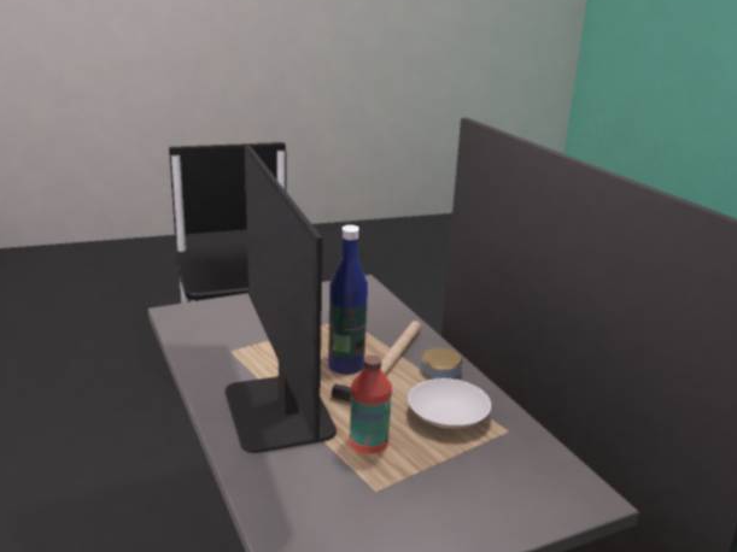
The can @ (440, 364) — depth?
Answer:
Approximately 146 cm.
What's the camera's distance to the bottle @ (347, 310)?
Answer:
Approximately 142 cm.
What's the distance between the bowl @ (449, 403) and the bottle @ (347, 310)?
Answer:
Approximately 26 cm.
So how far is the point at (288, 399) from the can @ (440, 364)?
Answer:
Approximately 33 cm.
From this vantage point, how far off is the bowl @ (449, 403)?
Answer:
Approximately 139 cm.
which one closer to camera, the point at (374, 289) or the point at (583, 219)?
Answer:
The point at (583, 219).
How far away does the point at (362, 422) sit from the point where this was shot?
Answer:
Approximately 123 cm.
